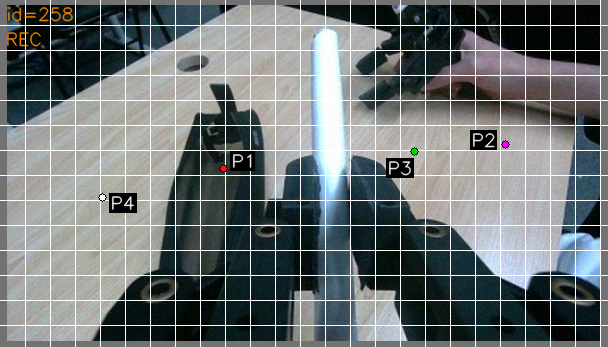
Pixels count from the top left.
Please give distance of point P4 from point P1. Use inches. 5.0 inches
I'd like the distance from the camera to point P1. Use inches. 13.4 inches
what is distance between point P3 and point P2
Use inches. 4.3 inches
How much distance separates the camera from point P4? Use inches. 12.5 inches
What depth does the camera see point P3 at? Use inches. 13.7 inches
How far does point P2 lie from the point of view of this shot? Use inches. 13.9 inches
